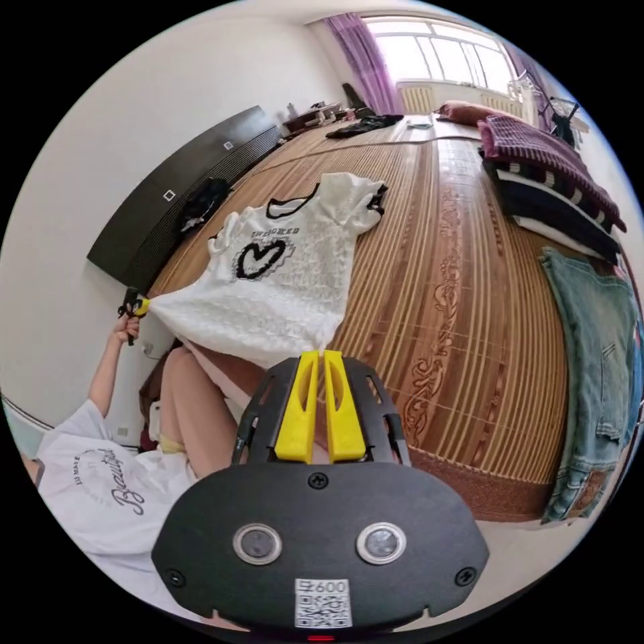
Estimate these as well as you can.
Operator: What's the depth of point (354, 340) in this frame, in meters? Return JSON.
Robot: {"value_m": 0.345}
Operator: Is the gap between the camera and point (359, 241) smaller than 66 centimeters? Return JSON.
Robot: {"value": true}
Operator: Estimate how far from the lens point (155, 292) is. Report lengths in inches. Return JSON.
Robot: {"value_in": 38.9}
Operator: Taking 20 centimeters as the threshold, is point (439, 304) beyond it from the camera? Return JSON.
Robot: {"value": true}
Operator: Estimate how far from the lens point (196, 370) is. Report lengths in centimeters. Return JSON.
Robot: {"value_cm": 51.9}
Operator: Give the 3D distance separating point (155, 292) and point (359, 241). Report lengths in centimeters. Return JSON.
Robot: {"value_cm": 137.4}
